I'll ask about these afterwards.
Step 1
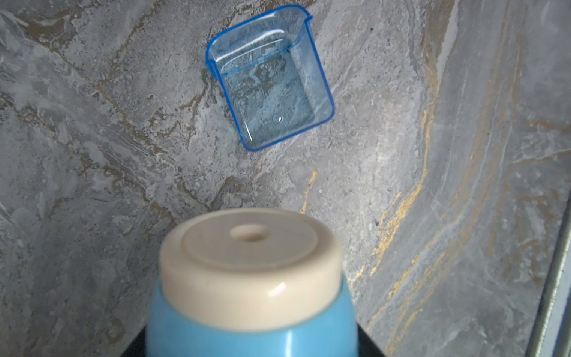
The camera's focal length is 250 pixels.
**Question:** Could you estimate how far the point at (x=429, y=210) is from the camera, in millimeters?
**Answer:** 165 millimeters

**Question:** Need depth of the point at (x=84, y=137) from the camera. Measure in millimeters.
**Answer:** 138 millimeters

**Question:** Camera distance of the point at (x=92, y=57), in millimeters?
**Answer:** 138 millimeters

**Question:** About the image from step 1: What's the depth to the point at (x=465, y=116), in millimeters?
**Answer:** 166 millimeters

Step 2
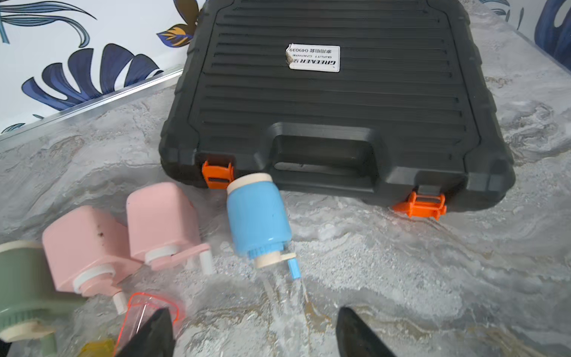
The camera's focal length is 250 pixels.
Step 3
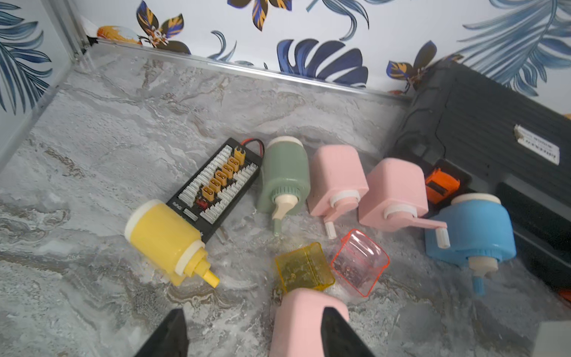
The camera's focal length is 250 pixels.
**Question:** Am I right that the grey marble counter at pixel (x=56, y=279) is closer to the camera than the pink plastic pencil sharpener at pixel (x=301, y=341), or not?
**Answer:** no

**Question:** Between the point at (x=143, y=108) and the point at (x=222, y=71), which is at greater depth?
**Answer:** the point at (x=222, y=71)

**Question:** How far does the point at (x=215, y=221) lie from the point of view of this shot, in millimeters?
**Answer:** 305 millimeters

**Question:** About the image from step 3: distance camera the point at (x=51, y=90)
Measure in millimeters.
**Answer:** 412 millimeters

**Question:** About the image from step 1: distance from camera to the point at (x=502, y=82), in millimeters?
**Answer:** 168 millimeters

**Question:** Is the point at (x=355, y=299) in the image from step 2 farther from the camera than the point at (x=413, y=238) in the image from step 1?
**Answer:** yes

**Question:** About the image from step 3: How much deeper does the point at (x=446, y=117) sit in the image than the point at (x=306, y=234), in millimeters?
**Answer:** 68 millimeters

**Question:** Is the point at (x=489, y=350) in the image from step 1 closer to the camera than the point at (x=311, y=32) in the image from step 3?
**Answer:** yes

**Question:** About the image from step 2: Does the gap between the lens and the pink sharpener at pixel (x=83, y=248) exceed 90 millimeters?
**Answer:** yes

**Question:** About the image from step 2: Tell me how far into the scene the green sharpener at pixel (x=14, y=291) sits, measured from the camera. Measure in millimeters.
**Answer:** 194 millimeters

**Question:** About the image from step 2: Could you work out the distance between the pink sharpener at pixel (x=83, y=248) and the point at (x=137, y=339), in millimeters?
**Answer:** 208 millimeters

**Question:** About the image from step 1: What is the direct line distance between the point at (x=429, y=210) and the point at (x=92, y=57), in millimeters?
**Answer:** 220 millimeters

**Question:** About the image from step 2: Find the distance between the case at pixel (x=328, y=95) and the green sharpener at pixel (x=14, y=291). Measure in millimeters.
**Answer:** 354 millimeters

